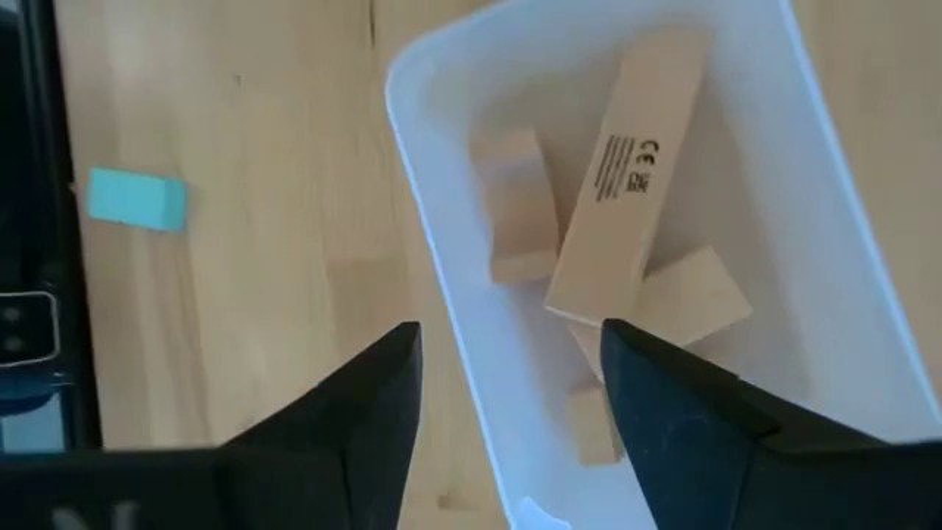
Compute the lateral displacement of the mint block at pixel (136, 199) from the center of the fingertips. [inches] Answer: 8.2 left
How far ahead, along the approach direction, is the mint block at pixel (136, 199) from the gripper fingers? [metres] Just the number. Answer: 0.176
